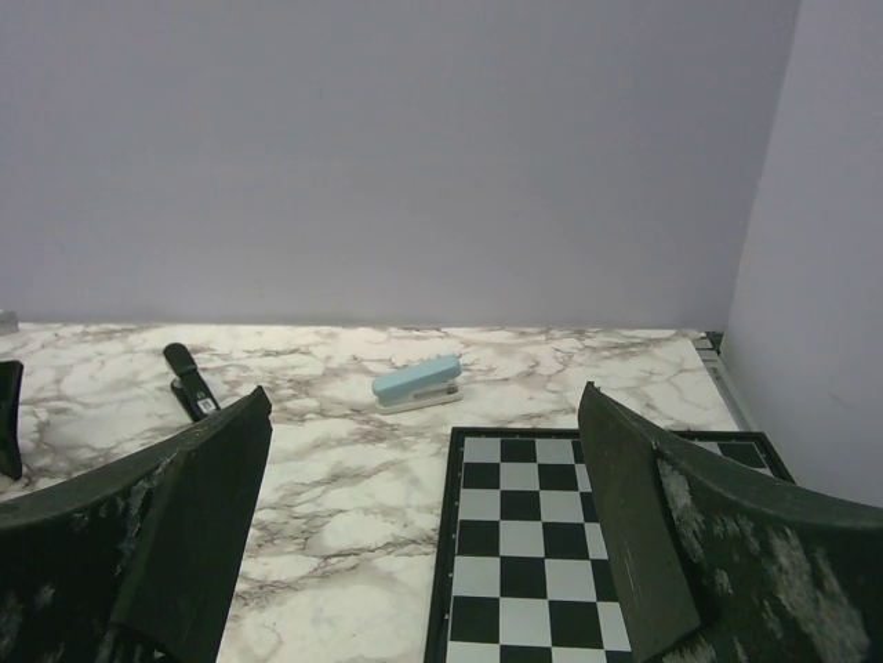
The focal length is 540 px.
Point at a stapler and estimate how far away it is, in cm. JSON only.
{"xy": [424, 386], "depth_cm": 62.7}
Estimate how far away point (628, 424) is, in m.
0.112
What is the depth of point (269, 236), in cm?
77.0
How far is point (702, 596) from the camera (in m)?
0.079
